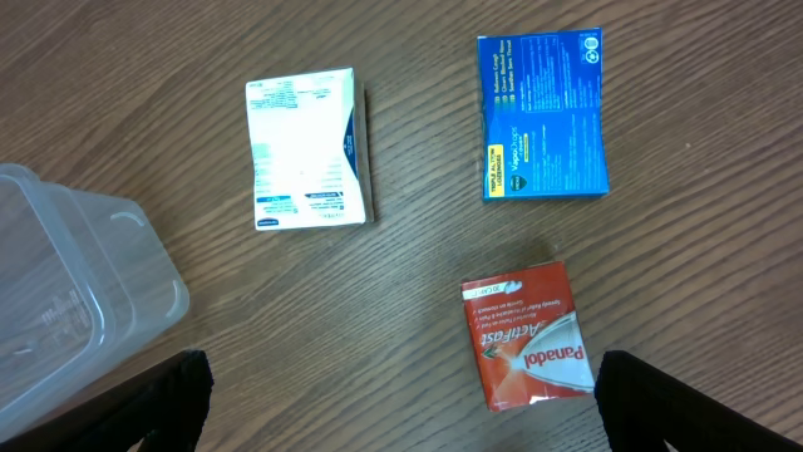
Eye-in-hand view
1. If I poke the container at (93, 290) on its right side, will it slide toward the centre of the photo?
1. yes
2. no
2. no
2. If the right half of the photo were blacked out, could you still see the red box at (533, 365)?
1. yes
2. no
2. no
